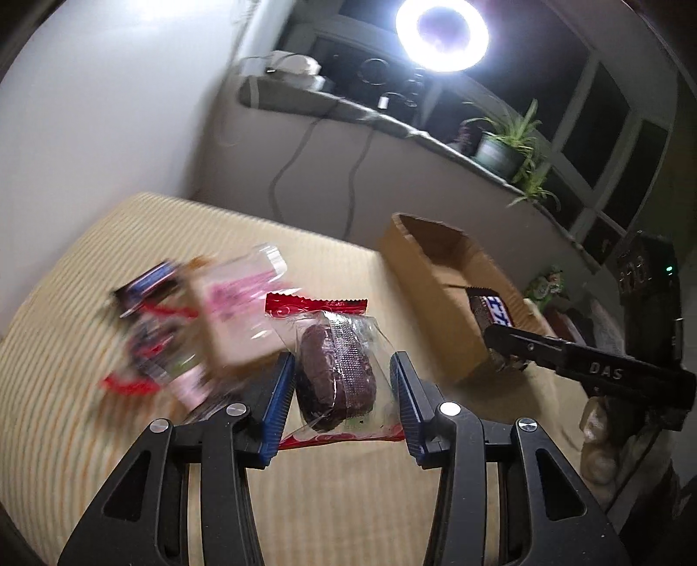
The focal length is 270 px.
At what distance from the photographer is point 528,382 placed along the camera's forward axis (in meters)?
0.303

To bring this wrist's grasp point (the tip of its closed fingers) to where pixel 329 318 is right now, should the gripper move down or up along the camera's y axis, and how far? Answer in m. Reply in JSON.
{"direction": "up", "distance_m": 0.022}

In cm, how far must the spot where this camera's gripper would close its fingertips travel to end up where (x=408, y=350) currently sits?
16.2

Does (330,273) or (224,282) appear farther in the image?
(330,273)

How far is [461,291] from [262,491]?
0.390 metres

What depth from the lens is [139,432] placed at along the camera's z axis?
119mm

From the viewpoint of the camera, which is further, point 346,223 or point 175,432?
point 346,223

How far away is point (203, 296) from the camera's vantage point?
187mm

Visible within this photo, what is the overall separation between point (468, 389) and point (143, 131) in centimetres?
57.0

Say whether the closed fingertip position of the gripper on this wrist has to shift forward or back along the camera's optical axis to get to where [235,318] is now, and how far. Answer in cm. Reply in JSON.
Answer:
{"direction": "forward", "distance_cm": 5.7}

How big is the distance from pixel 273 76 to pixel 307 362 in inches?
25.85

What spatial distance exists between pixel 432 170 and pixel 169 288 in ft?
2.077

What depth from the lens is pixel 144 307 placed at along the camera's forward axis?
177mm

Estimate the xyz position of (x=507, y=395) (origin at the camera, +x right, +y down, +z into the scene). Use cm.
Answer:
(20.5, 13.2, 27.1)

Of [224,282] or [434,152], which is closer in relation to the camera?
[224,282]

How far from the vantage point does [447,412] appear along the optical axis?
0.243 feet

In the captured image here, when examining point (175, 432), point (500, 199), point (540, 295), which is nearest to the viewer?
point (175, 432)

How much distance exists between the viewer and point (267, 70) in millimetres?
453

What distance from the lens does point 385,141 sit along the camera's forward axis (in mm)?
557

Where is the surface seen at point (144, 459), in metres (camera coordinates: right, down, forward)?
(-0.057, 0.049, 0.049)

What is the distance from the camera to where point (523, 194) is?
637 millimetres

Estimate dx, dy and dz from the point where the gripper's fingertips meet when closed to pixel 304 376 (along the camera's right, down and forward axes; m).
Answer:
(-0.016, 0.001, -0.024)

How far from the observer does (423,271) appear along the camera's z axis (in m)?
0.306

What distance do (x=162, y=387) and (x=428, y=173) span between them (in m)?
0.684

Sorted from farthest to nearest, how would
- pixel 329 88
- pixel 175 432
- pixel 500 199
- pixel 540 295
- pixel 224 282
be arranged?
pixel 540 295, pixel 500 199, pixel 329 88, pixel 224 282, pixel 175 432

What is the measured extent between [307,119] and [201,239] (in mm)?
414

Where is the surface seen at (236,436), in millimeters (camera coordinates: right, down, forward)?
(-32, 44, 68)
